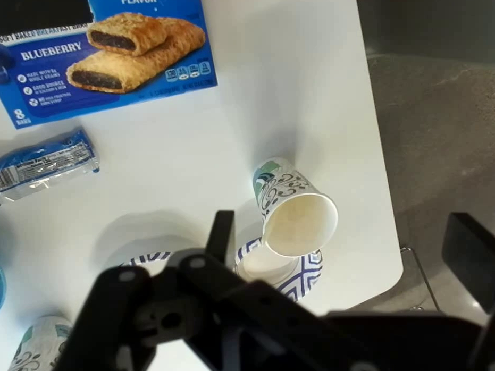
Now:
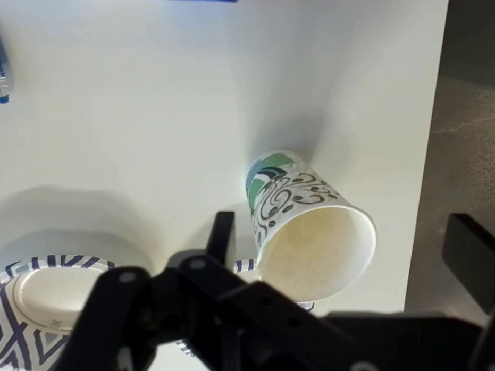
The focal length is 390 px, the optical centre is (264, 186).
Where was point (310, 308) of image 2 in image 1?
[319, 260]
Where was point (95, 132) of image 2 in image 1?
[151, 175]
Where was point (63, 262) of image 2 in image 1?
[149, 258]
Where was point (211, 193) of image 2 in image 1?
[230, 196]
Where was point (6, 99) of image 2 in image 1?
[98, 169]
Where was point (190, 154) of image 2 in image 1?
[212, 174]
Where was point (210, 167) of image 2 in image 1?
[227, 179]
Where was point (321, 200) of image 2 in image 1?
[294, 191]
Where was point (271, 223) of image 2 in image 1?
[267, 212]
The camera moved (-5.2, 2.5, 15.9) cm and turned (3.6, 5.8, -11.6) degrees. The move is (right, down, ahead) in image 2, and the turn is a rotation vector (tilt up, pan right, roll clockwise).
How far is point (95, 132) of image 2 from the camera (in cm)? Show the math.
Same point in image 1: (151, 175)
Lens distortion: small
With the camera's turn undone = (151, 175) rotated by (-3.6, -5.8, 11.6) degrees = (109, 172)
Parallax in y = 172 - 132 = 40 px
Pixels from centre = 172 - 186 = -14 px
Depth = (focal length · move down - pixels from centre · move ahead) / parallax = (390 · 2.5 - (-14) · 15.9) / 40 = (975 - (-222.6)) / 40 = 1197.6 / 40 = 29.9 cm
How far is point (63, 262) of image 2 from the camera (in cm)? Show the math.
Same point in image 1: (149, 258)
Lens distortion: small
With the camera's turn undone = (149, 258) rotated by (-3.6, -5.8, 11.6) degrees = (88, 257)
Parallax in x = 88 - 63 = 25 px
Pixels from centre = 88 - 264 = -176 px
Depth = (focal length · move right - pixels from centre · move ahead) / parallax = (390 · (-5.2) - (-176) · 15.9) / 25 = (-2028 - (-2798.4)) / 25 = 770.4 / 25 = 30.8 cm
